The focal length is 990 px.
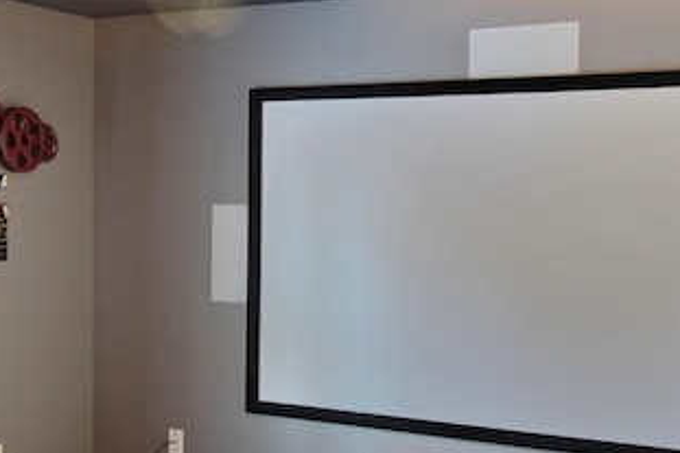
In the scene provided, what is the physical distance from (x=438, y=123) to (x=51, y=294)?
80.1 inches

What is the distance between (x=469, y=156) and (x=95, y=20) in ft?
6.78

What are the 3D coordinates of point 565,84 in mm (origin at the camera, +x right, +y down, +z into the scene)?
(880, -555, 3914)

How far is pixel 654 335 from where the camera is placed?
378cm

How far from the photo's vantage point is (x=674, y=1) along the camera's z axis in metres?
3.77

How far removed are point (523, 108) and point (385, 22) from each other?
28.3 inches

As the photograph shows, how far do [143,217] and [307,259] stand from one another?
0.94 metres

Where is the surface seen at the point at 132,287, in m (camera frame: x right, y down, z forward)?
(-1.03, 0.30, 4.85)

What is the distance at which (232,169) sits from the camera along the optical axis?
4588mm

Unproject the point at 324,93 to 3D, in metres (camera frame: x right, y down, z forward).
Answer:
(-0.07, -0.59, 4.36)

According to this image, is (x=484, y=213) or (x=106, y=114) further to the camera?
(x=106, y=114)

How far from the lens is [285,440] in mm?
4471

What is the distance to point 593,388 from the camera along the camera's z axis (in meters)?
3.88

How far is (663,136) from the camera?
3776mm

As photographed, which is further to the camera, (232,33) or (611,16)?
(232,33)

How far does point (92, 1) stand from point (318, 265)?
156 cm

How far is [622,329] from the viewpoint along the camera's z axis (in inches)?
151

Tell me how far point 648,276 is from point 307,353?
1.51 meters

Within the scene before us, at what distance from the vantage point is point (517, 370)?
4.01 m

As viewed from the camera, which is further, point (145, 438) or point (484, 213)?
point (145, 438)

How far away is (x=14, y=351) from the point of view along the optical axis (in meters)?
4.49
